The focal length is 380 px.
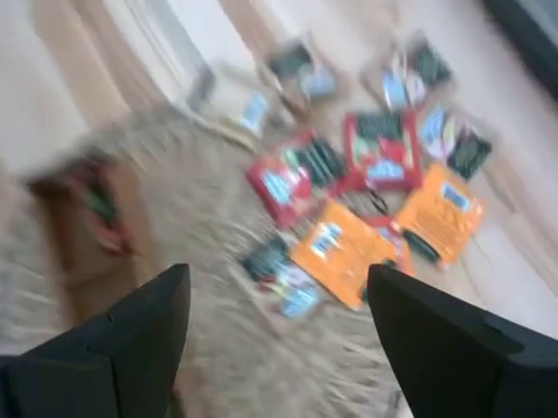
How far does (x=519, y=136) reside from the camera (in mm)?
378

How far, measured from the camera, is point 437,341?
0.254 ft

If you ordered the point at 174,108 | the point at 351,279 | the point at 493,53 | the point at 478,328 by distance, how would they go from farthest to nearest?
the point at 493,53 → the point at 174,108 → the point at 351,279 → the point at 478,328

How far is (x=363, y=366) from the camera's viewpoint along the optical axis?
328 millimetres

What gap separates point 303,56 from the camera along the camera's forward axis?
1.223ft

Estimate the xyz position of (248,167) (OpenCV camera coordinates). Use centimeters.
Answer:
(-2.9, -3.8, 34.9)

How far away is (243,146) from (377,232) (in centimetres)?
14.3

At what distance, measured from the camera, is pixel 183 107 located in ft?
1.16

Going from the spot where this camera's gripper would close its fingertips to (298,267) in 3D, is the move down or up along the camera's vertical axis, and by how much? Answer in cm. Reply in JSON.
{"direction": "down", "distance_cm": 3.2}

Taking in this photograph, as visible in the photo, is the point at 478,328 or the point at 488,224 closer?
the point at 478,328

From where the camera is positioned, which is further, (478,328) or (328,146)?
(328,146)

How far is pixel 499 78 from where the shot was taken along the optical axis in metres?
0.39

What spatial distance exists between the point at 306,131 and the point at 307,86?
0.04 meters

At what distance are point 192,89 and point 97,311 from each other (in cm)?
22.3

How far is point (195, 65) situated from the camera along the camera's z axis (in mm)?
366

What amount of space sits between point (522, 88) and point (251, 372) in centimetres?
37.0

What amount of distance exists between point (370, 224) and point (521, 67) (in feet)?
0.73

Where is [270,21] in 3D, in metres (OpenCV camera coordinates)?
(-0.009, -0.189, 0.379)

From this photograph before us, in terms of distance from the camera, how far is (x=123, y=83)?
0.36 meters

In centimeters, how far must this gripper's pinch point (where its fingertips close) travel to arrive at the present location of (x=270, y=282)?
22.2

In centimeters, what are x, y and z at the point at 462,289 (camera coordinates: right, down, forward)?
(16.2, 7.2, 35.1)

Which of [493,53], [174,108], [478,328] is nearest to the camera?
[478,328]

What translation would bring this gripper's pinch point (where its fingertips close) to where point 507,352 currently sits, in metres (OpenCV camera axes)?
(0.036, 0.004, -0.047)

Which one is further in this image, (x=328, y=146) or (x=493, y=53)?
(x=493, y=53)

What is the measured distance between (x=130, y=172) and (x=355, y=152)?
0.687 ft

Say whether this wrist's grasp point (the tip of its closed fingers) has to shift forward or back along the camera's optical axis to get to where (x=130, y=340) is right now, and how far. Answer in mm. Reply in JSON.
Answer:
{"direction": "back", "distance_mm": 47}

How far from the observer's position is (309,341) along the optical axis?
1.076 feet
